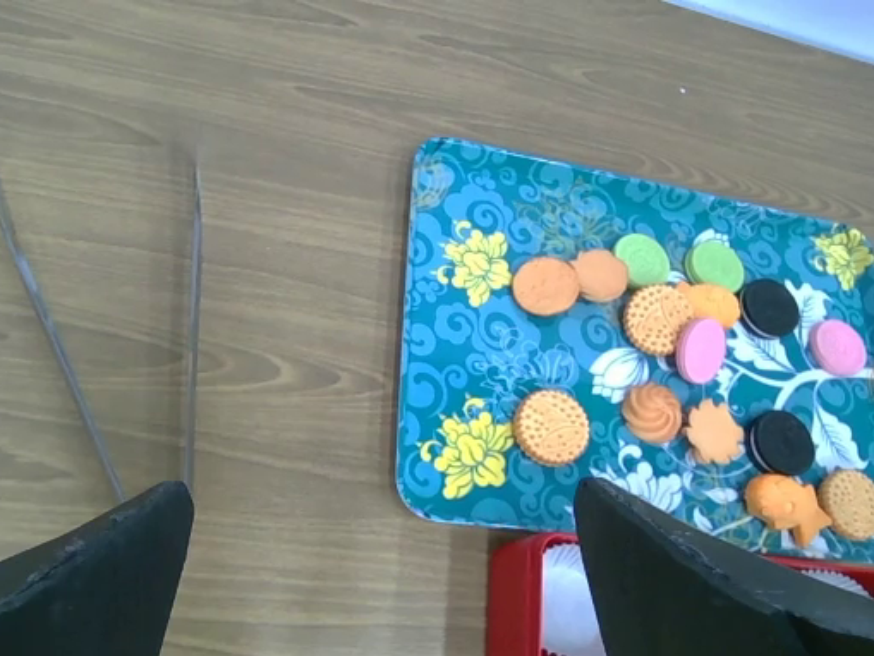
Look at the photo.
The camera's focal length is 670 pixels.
Q: If a reach ended at the round orange cookie at column 655, row 316 instead of the round dotted cookie at column 850, row 497, which way must the arm go to fix it, right or left?
A: right
Q: If the round orange cookie at column 655, row 316 slid steadily leftward across the picture while the round dotted cookie at column 850, row 497 stayed put, would their side-to-side gap shrink at first?
A: no
